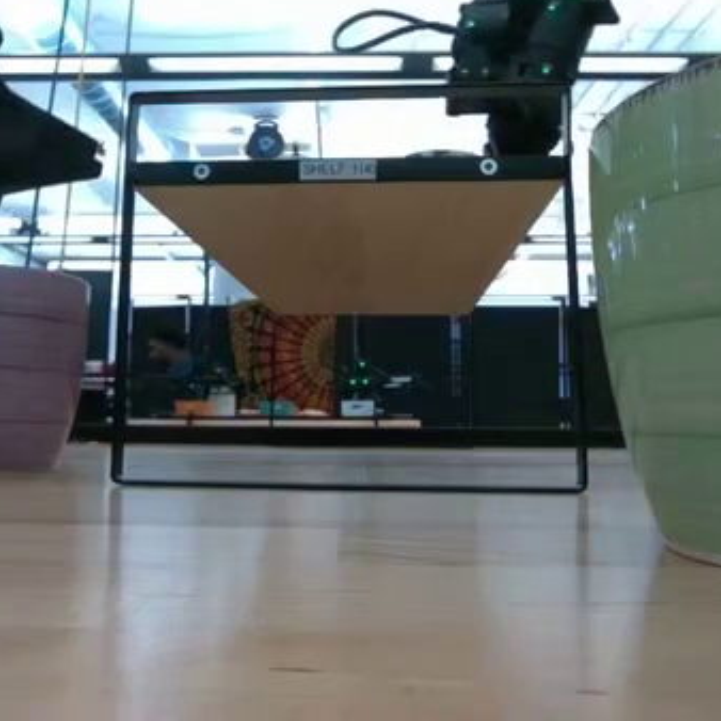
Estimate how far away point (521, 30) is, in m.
0.673
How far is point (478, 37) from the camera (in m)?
0.686
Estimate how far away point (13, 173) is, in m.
0.465
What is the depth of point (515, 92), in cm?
56.4
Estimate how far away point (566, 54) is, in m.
0.628
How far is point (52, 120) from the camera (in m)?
0.425
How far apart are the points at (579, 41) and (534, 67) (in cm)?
4.8
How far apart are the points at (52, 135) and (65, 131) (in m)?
0.008
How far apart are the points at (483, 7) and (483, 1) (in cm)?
2.3
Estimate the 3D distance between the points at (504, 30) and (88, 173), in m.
0.422
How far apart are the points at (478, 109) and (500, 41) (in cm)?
6.7
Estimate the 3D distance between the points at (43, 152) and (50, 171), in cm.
4.6
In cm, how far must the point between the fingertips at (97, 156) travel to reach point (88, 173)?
1.9
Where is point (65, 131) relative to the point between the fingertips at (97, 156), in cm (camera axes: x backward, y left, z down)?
2.8, 1.0, -0.8
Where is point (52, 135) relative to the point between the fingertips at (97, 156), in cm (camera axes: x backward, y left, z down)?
3.2, 1.6, -0.5
